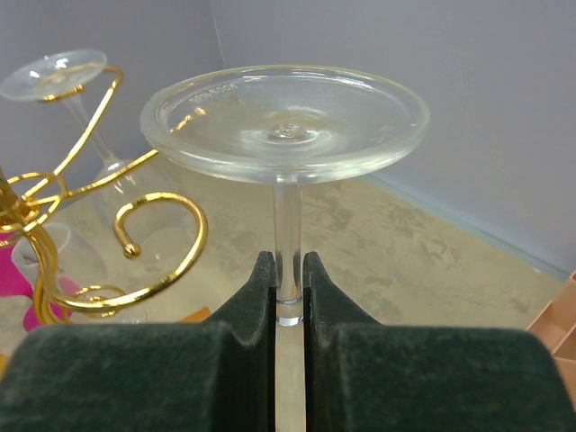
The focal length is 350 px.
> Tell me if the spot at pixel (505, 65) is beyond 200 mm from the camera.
Yep.
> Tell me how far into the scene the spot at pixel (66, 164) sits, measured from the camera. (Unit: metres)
0.205
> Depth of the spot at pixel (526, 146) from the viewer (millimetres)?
436
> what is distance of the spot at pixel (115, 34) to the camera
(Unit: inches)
25.4
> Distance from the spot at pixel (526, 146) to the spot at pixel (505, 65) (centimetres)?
10.3
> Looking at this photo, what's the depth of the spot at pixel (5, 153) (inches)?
24.0
